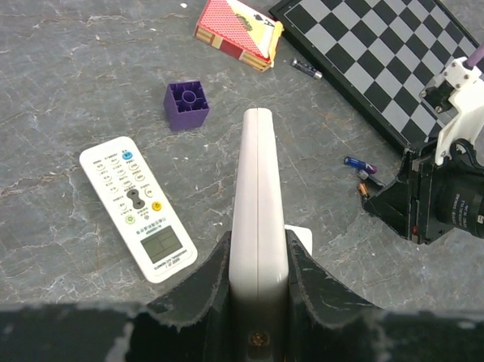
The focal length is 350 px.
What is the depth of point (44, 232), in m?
0.289
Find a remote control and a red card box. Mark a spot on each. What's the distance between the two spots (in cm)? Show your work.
Remote control: at (138, 208), depth ~ 30.1 cm
Red card box: at (239, 31), depth ~ 40.3 cm
Gap in the image plane ~ 21.5 cm
Depth gap = 40.3 - 30.1 = 10.2 cm
Straight-line distance = sqrt(gap in the image plane**2 + depth gap**2) = sqrt(21.5**2 + 10.2**2) = 23.8 cm
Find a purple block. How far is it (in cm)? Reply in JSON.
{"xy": [186, 106], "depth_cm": 33.1}
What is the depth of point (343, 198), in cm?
42.0
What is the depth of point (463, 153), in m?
0.312
